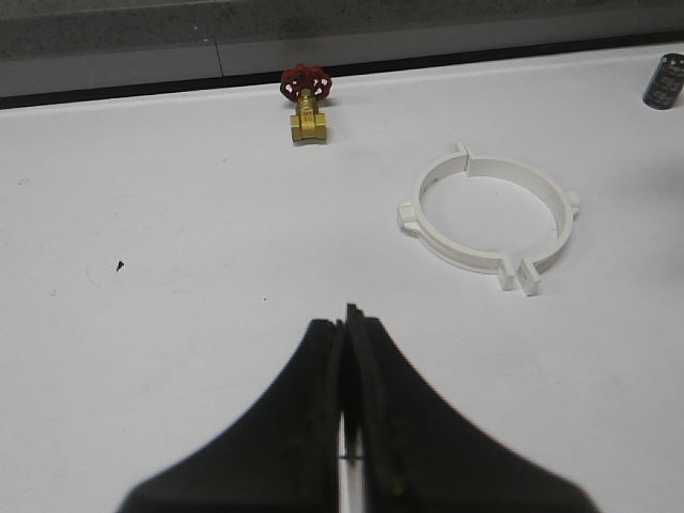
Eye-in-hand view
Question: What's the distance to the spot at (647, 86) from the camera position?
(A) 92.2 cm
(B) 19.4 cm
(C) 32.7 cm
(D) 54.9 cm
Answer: (D)

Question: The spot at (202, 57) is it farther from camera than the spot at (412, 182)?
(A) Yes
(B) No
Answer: (A)

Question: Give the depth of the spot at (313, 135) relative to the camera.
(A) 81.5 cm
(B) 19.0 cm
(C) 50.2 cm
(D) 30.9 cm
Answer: (C)

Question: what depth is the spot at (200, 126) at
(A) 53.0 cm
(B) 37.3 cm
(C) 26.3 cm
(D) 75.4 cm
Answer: (A)

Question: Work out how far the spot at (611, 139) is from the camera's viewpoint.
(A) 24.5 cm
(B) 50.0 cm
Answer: (B)

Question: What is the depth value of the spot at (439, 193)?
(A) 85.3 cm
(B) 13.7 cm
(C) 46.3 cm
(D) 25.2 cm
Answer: (C)

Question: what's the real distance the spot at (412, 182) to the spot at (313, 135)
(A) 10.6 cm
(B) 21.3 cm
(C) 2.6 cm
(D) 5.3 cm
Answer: (A)

